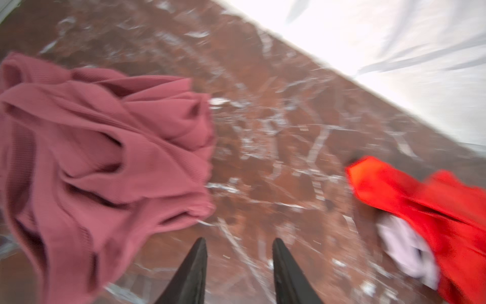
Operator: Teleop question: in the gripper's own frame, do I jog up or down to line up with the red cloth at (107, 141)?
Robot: Up.
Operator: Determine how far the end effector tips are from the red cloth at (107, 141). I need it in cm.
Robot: 14.0 cm.
